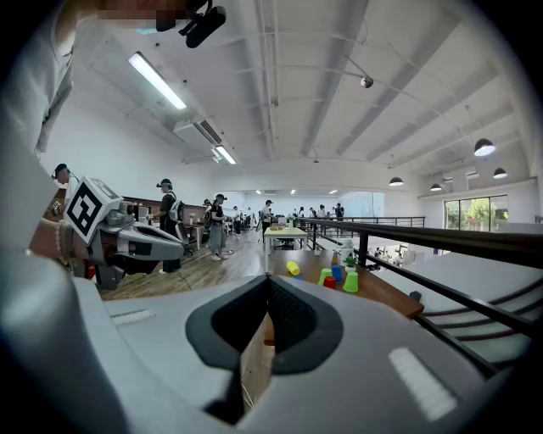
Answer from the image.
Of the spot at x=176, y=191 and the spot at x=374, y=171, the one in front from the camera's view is the spot at x=176, y=191.
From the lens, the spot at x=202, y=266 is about 7.9 feet away.
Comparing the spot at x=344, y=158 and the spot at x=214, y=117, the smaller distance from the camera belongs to the spot at x=214, y=117.
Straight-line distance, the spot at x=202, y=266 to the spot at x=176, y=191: 8.1 feet.
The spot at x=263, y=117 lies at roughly 8.7 feet from the camera.
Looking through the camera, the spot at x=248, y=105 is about 7.7 feet away.
